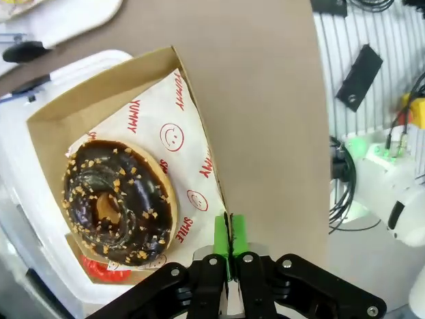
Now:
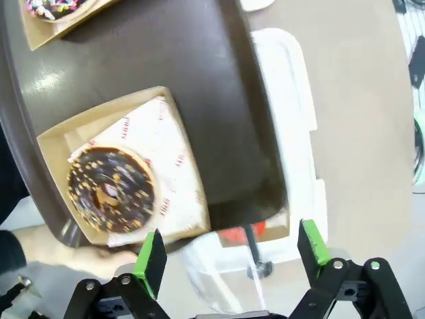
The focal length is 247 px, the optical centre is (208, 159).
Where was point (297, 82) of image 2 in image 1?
hidden
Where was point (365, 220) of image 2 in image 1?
hidden
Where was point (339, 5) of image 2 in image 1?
[218, 8]
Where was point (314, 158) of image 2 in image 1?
hidden
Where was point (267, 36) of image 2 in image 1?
[103, 62]
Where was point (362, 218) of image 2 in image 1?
hidden
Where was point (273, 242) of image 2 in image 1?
hidden
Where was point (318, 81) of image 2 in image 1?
hidden
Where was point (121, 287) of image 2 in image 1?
on the gripper
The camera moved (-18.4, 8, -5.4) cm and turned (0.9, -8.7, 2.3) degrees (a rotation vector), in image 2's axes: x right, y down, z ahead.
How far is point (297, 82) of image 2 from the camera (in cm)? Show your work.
Same point in image 1: hidden, so can't triangulate
Depth by eye: about 37.0 cm
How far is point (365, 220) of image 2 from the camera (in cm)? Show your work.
Same point in image 1: hidden, so can't triangulate
Depth by eye: about 47.7 cm
